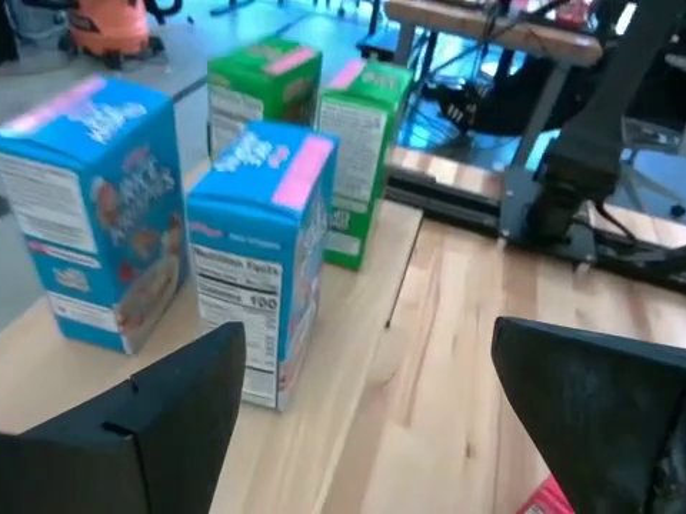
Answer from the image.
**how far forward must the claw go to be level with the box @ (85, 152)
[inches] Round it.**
3 in

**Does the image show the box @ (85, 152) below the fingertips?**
No

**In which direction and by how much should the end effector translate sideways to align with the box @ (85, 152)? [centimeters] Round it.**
Left 10 cm

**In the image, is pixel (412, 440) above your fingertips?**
No

